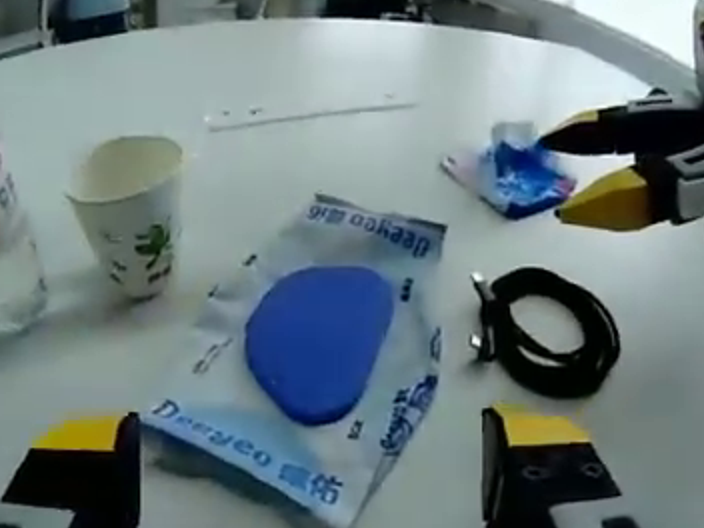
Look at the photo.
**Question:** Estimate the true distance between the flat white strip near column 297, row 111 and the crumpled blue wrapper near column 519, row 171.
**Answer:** 26.1 cm

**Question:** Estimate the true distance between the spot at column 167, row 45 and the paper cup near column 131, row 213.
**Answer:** 65.8 cm

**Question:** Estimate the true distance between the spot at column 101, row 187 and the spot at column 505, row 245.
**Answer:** 30.3 cm

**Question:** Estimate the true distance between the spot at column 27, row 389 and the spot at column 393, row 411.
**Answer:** 19.6 cm

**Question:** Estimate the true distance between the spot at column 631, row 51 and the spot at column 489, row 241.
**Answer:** 233.4 cm

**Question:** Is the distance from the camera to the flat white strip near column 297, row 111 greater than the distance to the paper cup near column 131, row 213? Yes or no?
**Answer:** Yes

